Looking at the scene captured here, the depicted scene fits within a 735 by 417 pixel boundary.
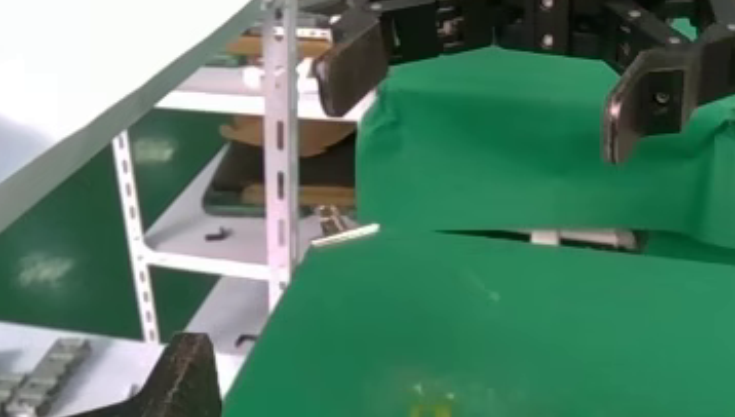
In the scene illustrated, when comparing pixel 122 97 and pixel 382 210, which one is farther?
pixel 382 210

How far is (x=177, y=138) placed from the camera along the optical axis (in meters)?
3.253

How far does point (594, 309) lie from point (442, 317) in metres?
0.148

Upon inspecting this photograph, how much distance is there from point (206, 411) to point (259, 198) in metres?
1.900

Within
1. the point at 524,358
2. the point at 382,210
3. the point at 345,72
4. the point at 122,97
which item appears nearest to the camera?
the point at 345,72

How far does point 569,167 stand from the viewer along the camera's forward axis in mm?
1444

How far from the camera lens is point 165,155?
3137 millimetres

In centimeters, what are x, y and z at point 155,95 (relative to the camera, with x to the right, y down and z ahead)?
(-11.7, -6.2, 52.1)

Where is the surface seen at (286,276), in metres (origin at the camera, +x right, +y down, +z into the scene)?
(-0.079, 0.070, 0.907)

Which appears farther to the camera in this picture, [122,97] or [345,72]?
[122,97]

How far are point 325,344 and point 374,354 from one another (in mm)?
46

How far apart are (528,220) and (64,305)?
4.316 feet

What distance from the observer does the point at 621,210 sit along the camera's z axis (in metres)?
1.453

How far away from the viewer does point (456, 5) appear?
1.188ft

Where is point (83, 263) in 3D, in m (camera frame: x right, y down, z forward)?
(-0.751, 0.154, 2.442)

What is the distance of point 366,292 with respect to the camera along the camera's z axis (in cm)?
85.3

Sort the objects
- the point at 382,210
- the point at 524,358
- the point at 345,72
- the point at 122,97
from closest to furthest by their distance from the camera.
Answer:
1. the point at 345,72
2. the point at 122,97
3. the point at 524,358
4. the point at 382,210

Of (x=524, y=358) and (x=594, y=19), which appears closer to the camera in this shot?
(x=594, y=19)

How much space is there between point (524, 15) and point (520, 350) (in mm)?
462

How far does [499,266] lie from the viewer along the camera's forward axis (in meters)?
0.902

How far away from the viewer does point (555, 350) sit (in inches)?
30.52

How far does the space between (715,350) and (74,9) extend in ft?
1.929

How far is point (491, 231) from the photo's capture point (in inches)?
58.81
